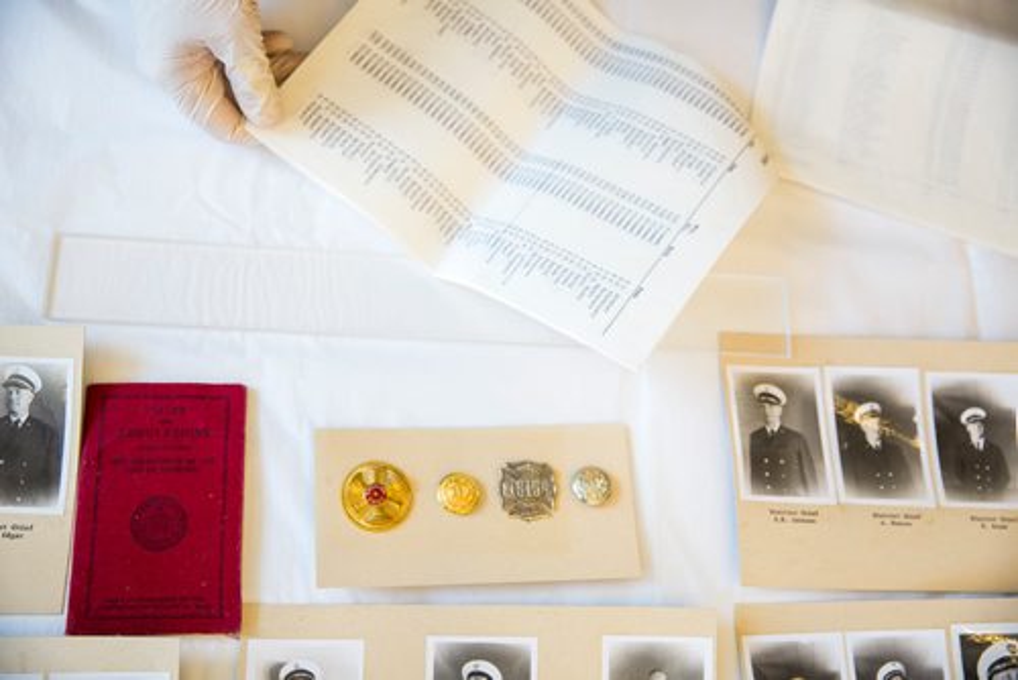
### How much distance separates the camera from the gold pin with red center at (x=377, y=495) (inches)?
33.2 in from the camera.

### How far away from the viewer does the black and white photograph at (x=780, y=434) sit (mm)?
Maybe 884 mm.

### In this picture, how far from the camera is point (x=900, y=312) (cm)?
Close to 92.1 cm.

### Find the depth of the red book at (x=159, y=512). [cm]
It's 83.4 cm away.

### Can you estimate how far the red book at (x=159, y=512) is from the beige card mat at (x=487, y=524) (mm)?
approx 180 mm

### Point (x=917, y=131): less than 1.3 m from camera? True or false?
True.

